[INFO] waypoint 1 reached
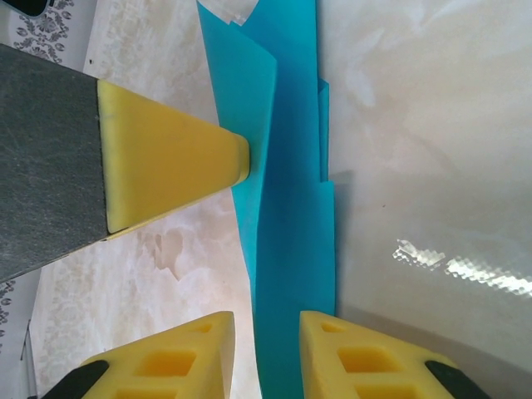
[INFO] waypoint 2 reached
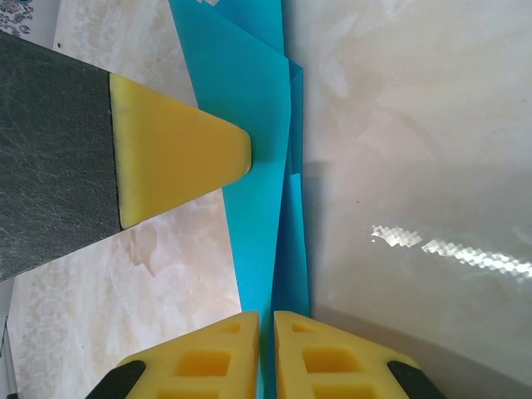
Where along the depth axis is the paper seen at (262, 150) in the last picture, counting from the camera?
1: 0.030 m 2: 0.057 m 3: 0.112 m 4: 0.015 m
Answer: 3
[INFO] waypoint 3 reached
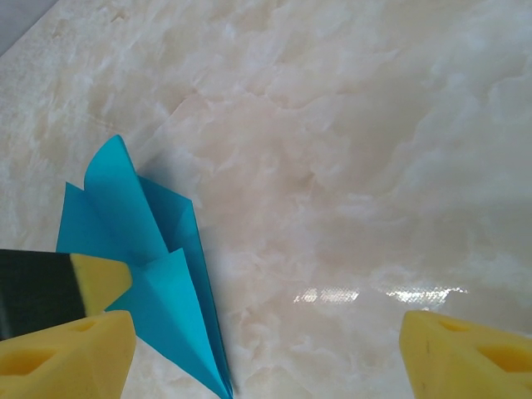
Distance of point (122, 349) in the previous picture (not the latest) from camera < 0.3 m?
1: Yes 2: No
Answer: 1
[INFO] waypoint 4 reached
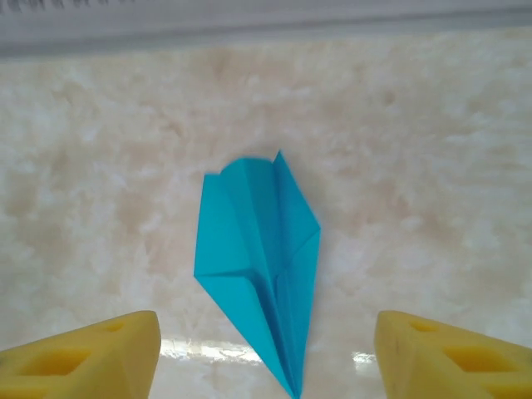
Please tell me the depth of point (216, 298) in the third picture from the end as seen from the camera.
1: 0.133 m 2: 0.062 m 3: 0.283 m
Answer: 1
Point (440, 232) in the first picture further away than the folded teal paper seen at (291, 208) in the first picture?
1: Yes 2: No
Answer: 2
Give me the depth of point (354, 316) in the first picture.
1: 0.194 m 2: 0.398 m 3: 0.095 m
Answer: 3
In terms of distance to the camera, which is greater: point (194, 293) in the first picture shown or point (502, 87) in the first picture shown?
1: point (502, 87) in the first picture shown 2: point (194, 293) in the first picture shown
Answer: 2
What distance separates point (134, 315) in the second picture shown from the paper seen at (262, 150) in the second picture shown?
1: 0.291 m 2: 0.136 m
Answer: 2
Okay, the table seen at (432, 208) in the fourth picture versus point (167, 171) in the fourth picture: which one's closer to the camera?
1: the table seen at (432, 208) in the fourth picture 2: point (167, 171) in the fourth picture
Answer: 1
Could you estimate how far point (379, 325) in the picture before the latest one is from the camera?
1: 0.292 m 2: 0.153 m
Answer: 2
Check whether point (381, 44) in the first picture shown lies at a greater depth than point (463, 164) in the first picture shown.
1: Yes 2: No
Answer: 1
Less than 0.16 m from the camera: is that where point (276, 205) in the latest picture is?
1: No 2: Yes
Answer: 1
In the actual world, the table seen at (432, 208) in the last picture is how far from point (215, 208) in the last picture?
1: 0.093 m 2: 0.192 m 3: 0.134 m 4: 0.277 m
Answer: 2
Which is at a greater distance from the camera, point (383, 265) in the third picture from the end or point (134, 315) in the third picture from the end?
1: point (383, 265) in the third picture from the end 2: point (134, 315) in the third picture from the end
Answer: 2
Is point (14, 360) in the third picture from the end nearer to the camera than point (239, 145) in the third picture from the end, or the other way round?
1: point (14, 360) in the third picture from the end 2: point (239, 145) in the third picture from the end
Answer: 2
